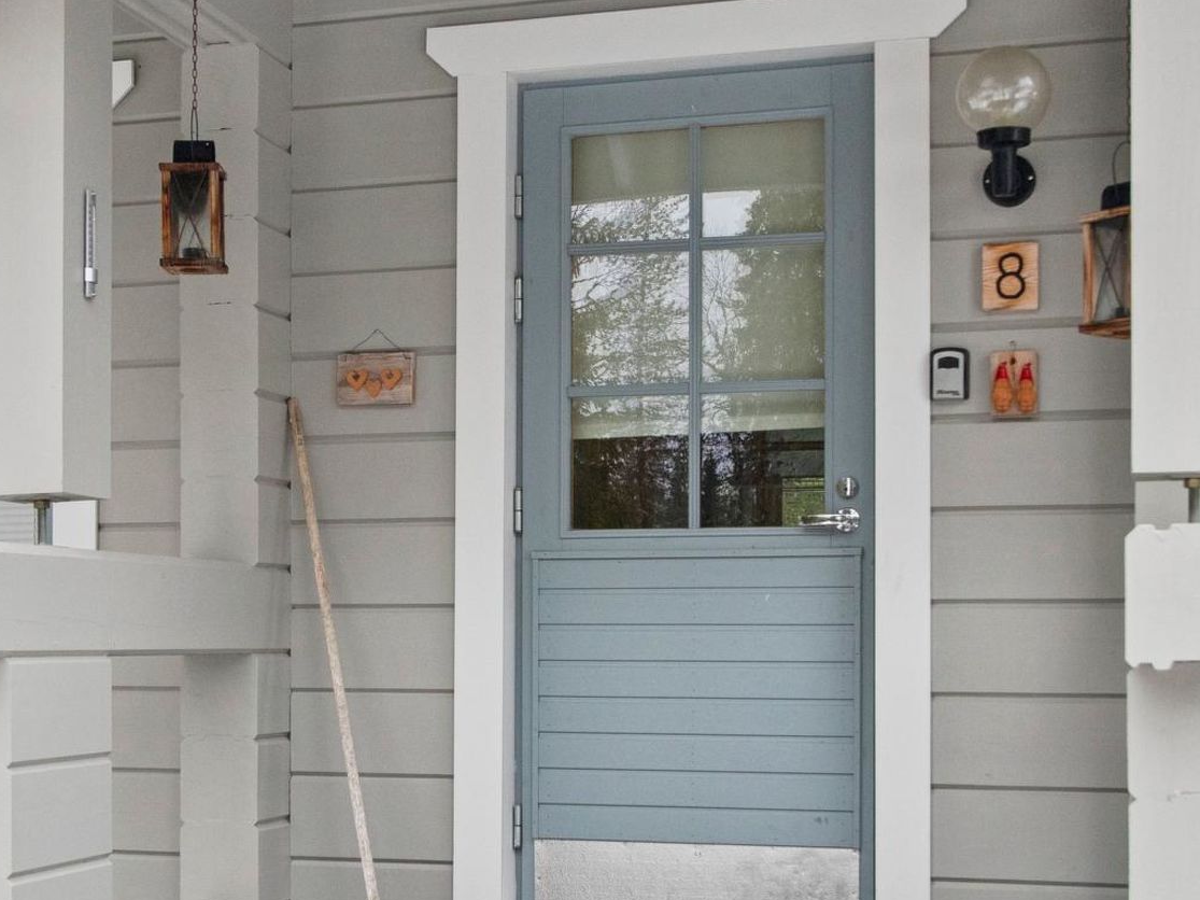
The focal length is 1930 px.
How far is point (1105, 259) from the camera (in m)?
3.40
